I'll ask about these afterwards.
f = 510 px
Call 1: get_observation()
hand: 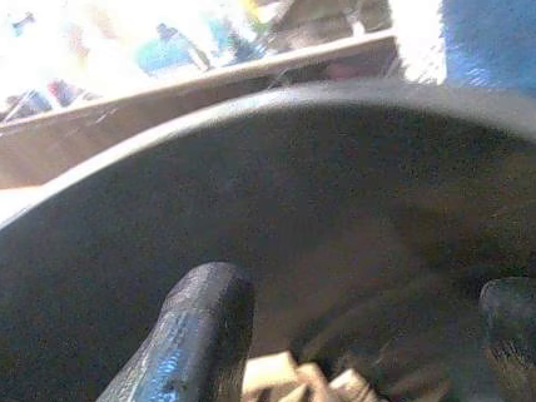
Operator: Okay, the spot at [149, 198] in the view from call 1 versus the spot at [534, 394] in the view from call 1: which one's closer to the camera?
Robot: the spot at [534, 394] in the view from call 1
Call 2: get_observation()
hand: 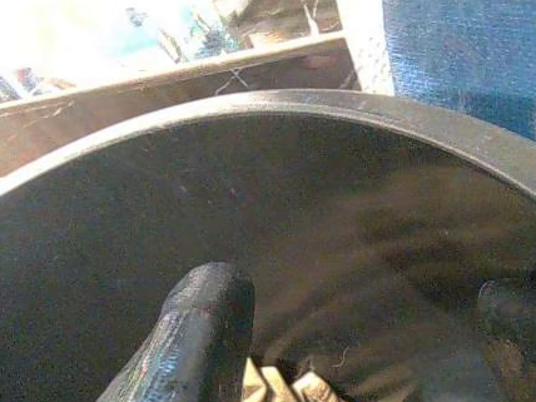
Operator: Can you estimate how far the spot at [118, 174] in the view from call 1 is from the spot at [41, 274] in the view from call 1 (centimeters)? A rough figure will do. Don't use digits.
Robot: six centimetres
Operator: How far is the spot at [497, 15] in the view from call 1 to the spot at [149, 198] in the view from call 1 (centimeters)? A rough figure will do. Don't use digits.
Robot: sixteen centimetres
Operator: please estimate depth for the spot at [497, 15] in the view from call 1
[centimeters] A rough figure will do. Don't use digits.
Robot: twenty-one centimetres
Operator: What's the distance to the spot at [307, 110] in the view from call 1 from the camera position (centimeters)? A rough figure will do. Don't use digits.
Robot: fifteen centimetres
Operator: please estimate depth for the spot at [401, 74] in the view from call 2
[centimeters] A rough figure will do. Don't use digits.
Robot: twenty-six centimetres
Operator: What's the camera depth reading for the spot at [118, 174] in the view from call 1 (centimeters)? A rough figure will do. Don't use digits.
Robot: twenty centimetres
